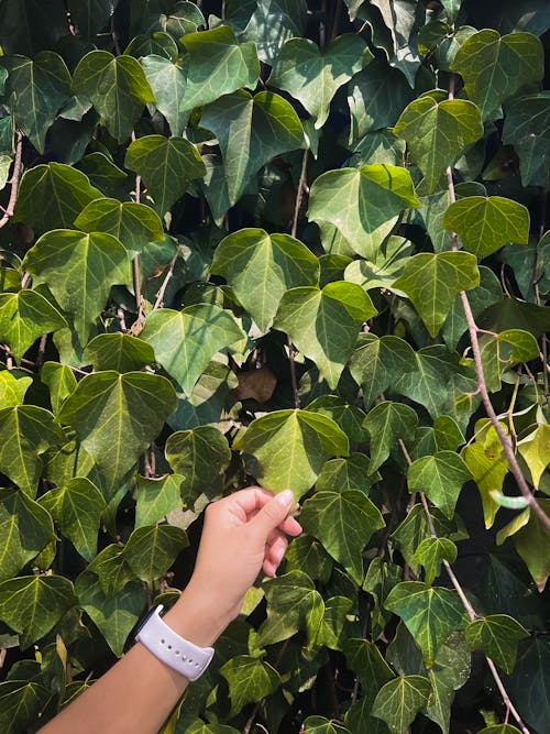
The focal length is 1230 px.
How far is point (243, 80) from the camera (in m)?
1.016
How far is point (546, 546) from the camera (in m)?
1.062
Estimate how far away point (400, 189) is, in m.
1.003
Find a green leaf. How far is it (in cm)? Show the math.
Pixel: (118, 417)
Edge pixels: (88, 452), (155, 375)
Apparent span = sqrt((155 - 88)^2 + (452 - 375)^2) = 102 px
Actual span ≈ 8.0 cm
Depth = focal length * actual span / apparent span = 1230 * 8.0 / 102 = 96.5 cm
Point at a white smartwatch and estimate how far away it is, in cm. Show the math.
Pixel: (173, 646)
Edge pixels: (142, 623), (204, 670)
Apparent span = sqrt((204 - 142)^2 + (670 - 623)^2) = 78 px
Actual span ≈ 5.8 cm
Depth = focal length * actual span / apparent span = 1230 * 5.8 / 78 = 91.5 cm
